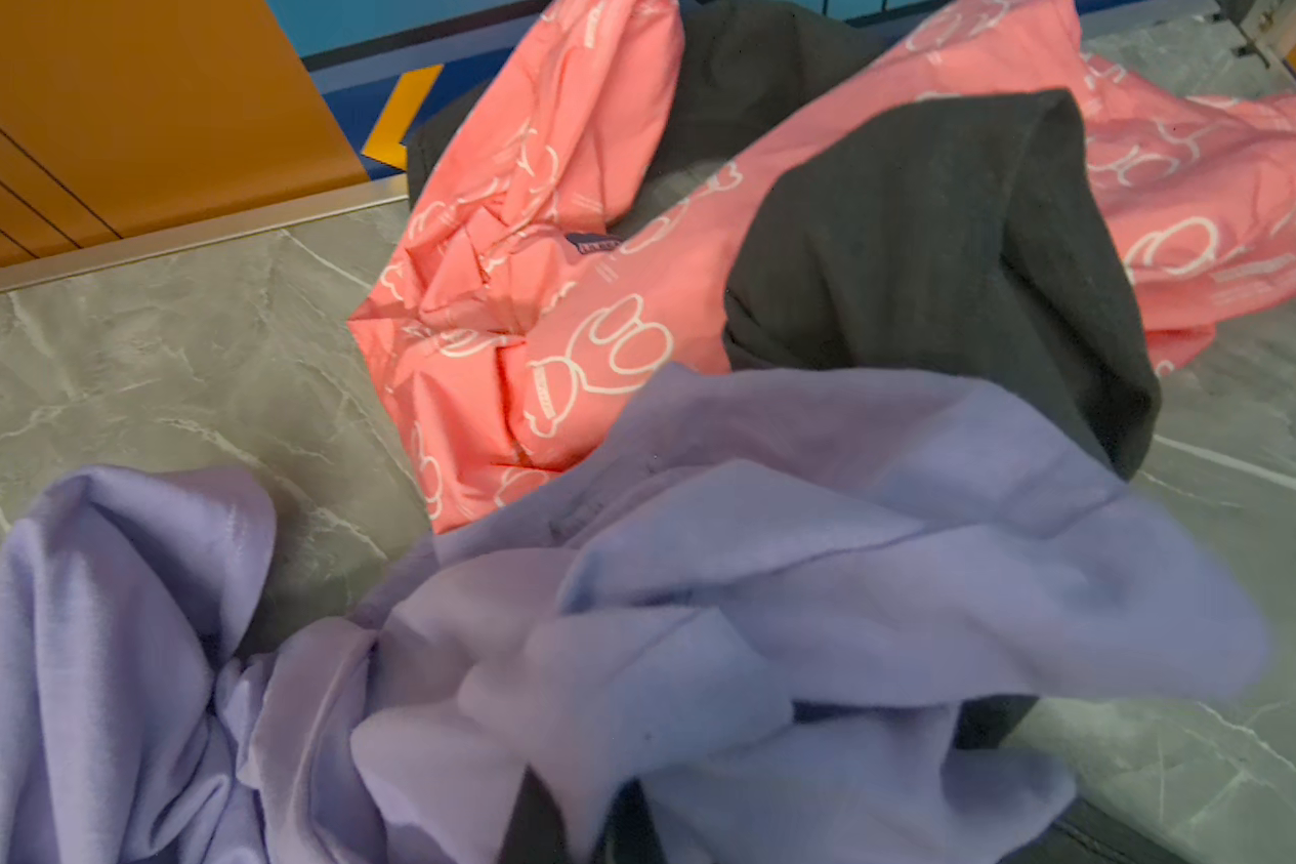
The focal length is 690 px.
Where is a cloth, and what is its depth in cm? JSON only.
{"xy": [928, 251], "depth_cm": 18.4}
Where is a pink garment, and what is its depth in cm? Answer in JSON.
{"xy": [464, 367], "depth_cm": 29.0}
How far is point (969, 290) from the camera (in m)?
0.181
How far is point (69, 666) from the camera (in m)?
0.260
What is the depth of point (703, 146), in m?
0.417
